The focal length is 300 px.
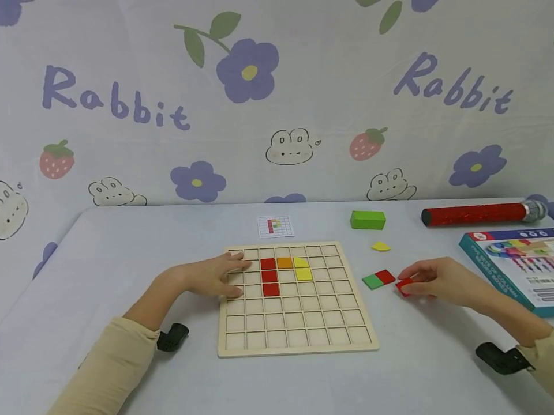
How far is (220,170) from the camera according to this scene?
629 mm

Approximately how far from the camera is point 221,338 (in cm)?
42.3

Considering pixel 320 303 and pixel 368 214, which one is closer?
pixel 320 303

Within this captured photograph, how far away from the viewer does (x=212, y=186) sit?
2.164 ft

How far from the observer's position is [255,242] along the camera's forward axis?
0.584 meters

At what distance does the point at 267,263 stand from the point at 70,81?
48.8cm

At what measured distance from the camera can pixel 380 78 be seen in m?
0.543

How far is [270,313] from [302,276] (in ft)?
0.302

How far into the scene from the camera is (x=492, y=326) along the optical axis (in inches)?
17.83

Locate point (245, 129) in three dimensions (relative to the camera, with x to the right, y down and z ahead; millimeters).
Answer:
(-61, -166, 571)

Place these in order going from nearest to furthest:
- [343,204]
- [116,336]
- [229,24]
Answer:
[116,336] < [229,24] < [343,204]

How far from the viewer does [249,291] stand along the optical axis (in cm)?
48.8

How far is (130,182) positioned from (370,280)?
53.7 cm

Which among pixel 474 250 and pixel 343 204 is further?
pixel 343 204

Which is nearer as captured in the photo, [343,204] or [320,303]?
[320,303]

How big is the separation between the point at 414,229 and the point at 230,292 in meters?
0.398

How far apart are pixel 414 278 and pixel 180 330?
365mm

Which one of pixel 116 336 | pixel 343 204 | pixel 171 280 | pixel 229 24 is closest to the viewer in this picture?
pixel 116 336

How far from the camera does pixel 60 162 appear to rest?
0.562m

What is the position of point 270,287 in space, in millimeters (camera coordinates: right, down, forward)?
(-11, 147, 494)

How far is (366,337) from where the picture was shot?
43.3cm

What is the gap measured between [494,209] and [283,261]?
17.50 inches

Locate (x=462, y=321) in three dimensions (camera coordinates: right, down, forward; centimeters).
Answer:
(26.7, 18.3, 45.7)
